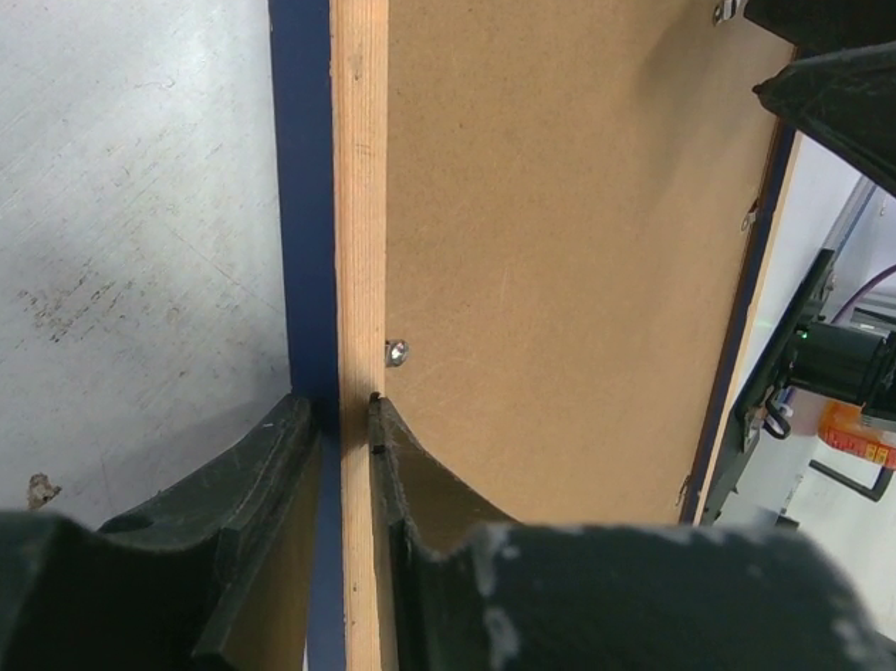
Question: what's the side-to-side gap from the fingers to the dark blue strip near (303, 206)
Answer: left: 0.7 cm

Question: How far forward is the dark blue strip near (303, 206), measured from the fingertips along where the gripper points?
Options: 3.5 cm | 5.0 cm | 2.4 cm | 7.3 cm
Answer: 2.4 cm

